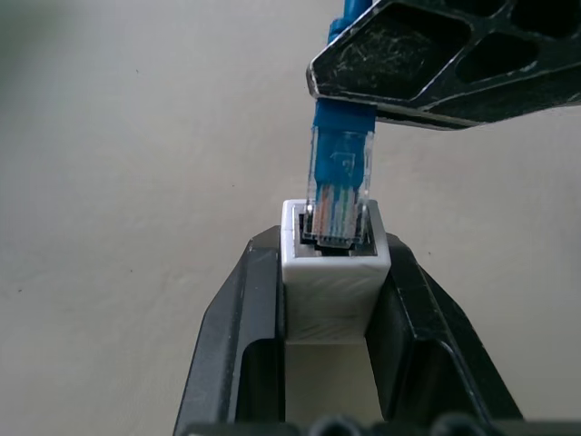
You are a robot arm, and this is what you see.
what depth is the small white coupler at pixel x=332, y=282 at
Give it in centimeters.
7.0 cm

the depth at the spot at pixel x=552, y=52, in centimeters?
5.5 cm

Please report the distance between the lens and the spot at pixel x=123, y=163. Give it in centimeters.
11.1 cm

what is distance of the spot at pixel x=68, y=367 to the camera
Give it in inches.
3.3 in

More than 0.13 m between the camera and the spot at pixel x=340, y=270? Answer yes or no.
no

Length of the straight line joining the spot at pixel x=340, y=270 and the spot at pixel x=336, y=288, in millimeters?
5 mm

